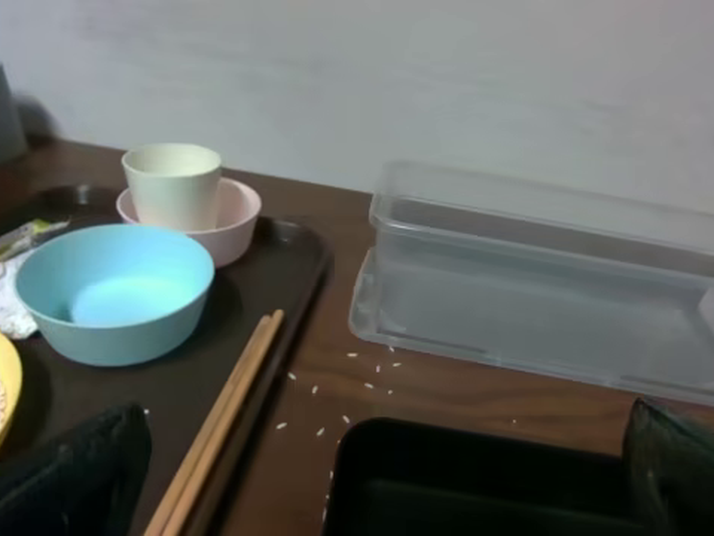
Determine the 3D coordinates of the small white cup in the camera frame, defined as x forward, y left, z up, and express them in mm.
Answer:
[365, 163, 61]
